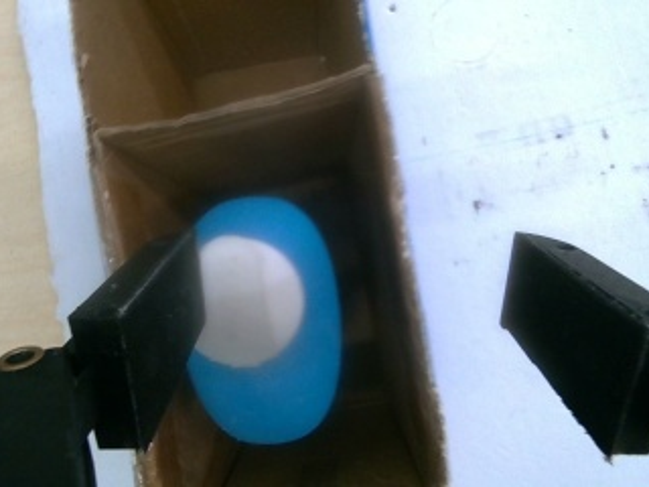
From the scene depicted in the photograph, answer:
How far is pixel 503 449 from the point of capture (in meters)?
0.297

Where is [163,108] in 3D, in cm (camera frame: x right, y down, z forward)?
(-8.6, -7.1, 23.0)

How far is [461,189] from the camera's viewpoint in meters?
0.310

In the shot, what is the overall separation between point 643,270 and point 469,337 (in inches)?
5.01

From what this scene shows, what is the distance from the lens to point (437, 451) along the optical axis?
0.446ft

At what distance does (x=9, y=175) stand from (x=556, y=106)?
0.412 metres

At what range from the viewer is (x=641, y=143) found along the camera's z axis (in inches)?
12.25

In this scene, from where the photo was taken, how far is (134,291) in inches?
2.86

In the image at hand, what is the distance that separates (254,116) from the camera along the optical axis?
15.5cm

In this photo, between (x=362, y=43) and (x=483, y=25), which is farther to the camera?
(x=483, y=25)

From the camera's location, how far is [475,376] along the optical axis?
0.986 ft

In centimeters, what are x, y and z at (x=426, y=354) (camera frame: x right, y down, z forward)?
(3.2, 3.4, 13.8)

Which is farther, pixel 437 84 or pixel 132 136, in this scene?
pixel 437 84

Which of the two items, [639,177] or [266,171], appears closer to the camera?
[266,171]

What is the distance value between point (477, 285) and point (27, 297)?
0.332 m

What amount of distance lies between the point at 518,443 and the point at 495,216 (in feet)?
0.504

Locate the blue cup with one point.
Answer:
(272, 325)

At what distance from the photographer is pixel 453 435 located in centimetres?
29.8
